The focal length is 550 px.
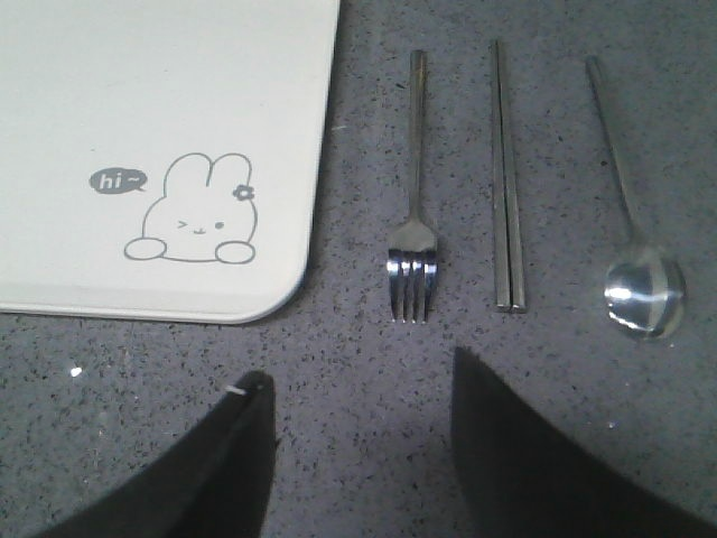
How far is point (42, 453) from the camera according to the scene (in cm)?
23.9

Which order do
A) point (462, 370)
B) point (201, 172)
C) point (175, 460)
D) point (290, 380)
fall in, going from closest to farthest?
point (175, 460), point (462, 370), point (290, 380), point (201, 172)

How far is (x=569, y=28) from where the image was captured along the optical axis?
0.359 m

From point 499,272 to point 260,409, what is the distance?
195mm

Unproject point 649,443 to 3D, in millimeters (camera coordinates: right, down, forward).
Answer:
(122, 78, 231)

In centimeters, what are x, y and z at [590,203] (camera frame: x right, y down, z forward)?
(12.4, -2.8, 29.1)

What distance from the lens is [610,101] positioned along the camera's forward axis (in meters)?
0.325

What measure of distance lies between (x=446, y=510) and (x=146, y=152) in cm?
24.3

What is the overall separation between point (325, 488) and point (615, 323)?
0.151 m

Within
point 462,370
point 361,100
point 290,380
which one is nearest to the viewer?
point 462,370

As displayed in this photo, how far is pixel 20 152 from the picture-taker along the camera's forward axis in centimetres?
31.9

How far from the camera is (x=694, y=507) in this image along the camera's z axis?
0.717 feet

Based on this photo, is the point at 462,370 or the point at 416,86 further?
the point at 416,86

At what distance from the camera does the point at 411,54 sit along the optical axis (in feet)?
1.149

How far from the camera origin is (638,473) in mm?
226

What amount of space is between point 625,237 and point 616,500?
241 mm

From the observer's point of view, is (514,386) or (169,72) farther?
(169,72)

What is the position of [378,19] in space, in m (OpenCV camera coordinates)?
(0.015, -0.157, 0.369)

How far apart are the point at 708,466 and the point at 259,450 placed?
212 mm

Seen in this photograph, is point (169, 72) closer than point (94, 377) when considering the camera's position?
No

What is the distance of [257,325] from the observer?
0.264 metres

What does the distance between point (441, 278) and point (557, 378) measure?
0.226 ft

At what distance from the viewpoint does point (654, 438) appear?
0.232 metres
